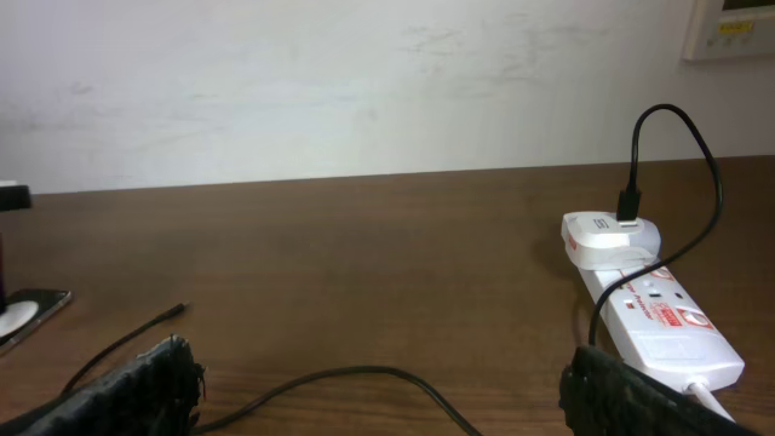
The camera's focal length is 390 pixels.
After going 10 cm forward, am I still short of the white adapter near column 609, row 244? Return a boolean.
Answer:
true
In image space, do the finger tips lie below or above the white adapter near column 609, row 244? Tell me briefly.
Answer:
The finger tips appear below the white adapter near column 609, row 244 in the 2D image.
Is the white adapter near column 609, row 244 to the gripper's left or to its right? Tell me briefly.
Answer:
The white adapter near column 609, row 244? right.
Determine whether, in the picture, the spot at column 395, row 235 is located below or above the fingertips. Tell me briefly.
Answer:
In the picture, the spot at column 395, row 235 is above the fingertips.
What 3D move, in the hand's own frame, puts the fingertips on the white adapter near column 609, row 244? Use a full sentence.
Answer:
Go 18.8 cm to the right, 8.6 cm down and 21.8 cm forward.
